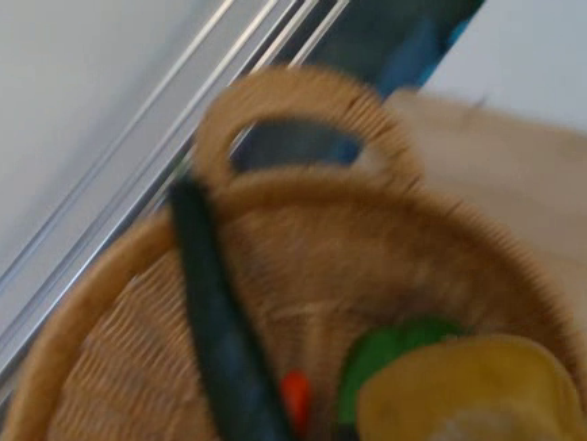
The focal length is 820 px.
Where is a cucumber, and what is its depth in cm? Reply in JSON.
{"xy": [236, 367], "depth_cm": 38.1}
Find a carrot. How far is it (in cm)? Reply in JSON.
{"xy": [298, 398], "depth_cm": 40.1}
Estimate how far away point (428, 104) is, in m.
0.48
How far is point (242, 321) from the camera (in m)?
0.39
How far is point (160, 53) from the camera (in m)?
0.54
